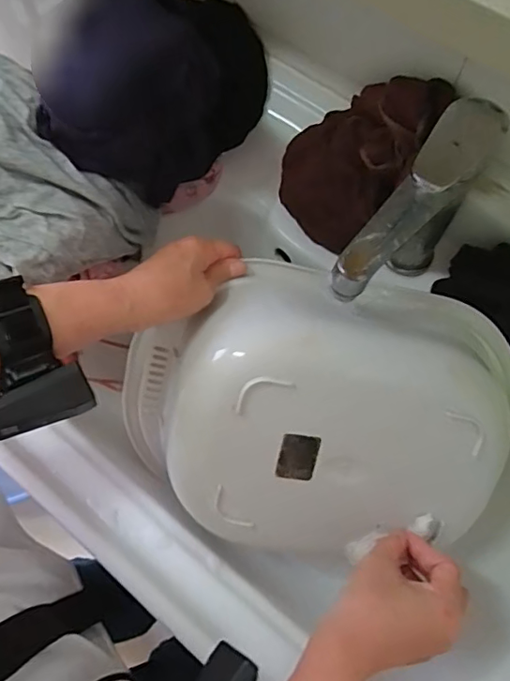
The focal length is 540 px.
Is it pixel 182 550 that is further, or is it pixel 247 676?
pixel 182 550

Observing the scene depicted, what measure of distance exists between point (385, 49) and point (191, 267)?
0.265 meters

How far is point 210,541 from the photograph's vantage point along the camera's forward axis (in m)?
0.467

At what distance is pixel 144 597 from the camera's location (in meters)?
0.420

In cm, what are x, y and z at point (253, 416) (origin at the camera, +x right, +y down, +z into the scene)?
(-0.1, 5.6, 39.9)

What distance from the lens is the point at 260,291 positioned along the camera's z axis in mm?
441

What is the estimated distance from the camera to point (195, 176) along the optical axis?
1.835 feet

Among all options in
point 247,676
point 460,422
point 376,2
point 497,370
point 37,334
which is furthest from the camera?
point 497,370

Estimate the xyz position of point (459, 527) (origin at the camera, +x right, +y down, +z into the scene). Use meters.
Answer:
(0.170, 0.155, 0.449)

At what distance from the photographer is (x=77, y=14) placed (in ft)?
1.551

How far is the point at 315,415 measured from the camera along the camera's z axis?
15.67 inches

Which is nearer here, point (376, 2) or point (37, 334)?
point (37, 334)

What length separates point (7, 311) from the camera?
342 mm

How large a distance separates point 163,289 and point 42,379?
0.106m

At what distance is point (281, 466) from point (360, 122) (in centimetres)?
30.0

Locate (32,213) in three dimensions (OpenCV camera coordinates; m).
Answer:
(-0.176, -0.100, 0.418)

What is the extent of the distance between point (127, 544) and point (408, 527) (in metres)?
0.229

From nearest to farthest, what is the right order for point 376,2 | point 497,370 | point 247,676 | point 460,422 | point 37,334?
1. point 247,676
2. point 37,334
3. point 460,422
4. point 376,2
5. point 497,370

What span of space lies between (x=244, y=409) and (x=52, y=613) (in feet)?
0.665

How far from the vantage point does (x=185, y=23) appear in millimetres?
429

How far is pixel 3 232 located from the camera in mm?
417

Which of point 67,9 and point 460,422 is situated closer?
point 460,422

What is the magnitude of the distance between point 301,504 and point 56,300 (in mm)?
240
